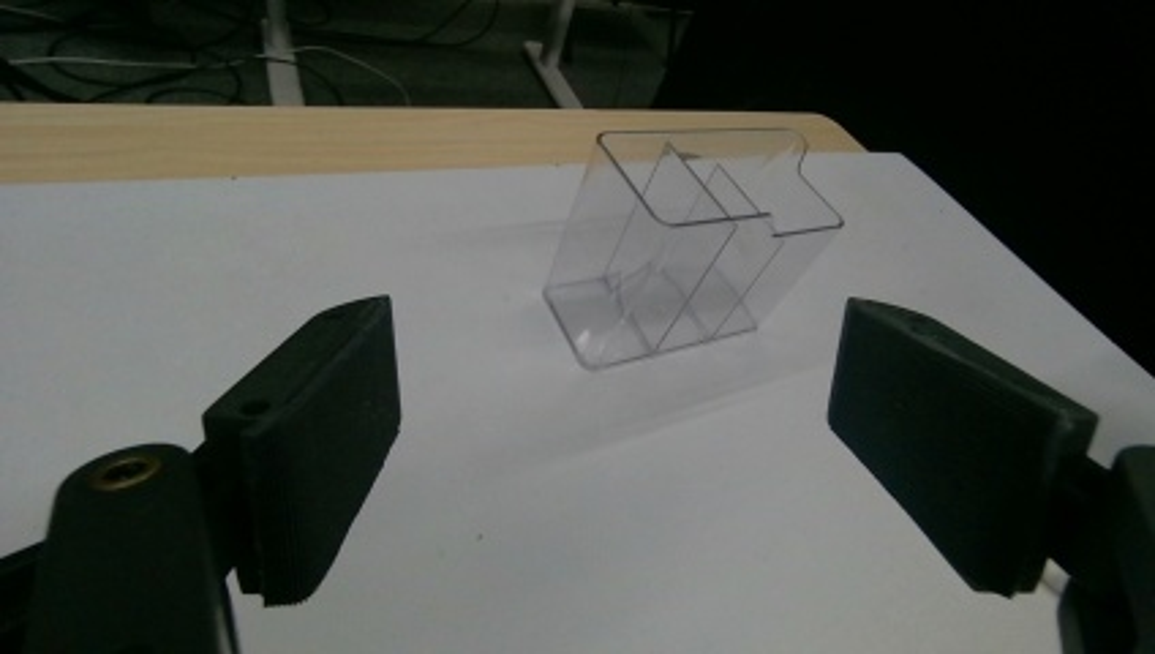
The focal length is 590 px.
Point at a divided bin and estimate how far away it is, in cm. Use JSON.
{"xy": [698, 224], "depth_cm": 23.7}
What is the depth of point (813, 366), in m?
0.36
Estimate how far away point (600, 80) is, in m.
1.84
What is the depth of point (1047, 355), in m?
0.44
